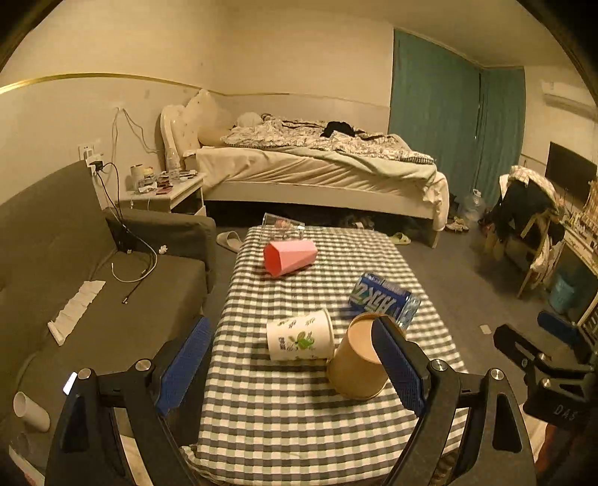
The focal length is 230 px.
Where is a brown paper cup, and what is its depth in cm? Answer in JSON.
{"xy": [357, 364], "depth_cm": 22.3}
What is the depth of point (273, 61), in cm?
207.0
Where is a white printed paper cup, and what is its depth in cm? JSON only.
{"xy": [301, 334], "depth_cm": 27.0}
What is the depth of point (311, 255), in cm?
46.7
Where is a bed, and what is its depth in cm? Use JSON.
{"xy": [317, 168], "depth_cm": 141.3}
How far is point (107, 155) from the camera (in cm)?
81.7
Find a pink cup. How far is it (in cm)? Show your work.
Location: (289, 257)
Endpoints: (264, 259), (316, 256)
Size in the image = √((316 − 264)² + (259 − 256)²) = 52 px
Real size ≈ 10.6 cm
Distance from the camera = focal length × real size ÷ size in the image = 230 × 10.6 ÷ 52 = 46.9 cm
